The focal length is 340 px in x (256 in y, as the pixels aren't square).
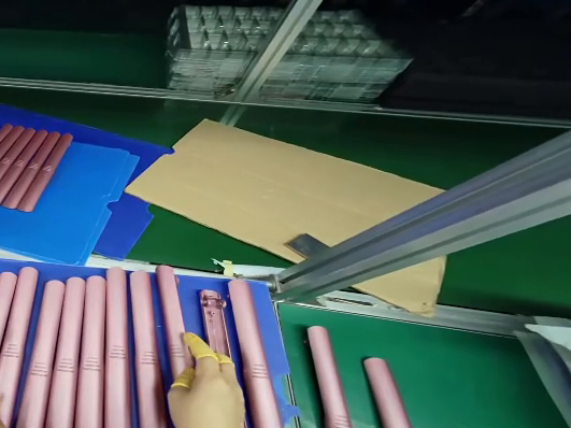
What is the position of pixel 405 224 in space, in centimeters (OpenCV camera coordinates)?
(9.3, 1.3, 44.4)

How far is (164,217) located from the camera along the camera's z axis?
24.25 inches

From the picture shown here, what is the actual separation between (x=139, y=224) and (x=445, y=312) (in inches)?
17.96

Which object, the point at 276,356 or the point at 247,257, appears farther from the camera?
the point at 247,257

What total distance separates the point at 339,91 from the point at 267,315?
811 mm

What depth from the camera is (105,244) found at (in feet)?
1.722

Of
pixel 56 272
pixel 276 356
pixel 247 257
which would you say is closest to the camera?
pixel 56 272

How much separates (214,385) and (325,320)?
301mm

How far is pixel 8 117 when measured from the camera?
23.78 inches

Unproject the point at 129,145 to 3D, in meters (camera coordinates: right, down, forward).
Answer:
(-0.262, -0.192, 0.696)

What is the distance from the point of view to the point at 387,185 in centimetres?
91.8

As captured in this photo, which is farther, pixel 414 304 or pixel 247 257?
pixel 414 304

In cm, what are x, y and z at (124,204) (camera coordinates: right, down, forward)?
(-23.3, -2.3, 59.4)

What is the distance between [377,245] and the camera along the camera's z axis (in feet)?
1.552

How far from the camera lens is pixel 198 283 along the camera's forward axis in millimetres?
489

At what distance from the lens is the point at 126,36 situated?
1.044 meters

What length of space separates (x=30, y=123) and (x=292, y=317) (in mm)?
672

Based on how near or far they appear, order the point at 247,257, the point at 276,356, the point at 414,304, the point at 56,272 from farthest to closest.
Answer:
the point at 414,304
the point at 247,257
the point at 276,356
the point at 56,272

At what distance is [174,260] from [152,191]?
0.184 meters

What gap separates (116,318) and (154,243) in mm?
205

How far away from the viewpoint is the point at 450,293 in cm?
75.7

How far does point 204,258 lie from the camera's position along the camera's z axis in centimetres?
59.6
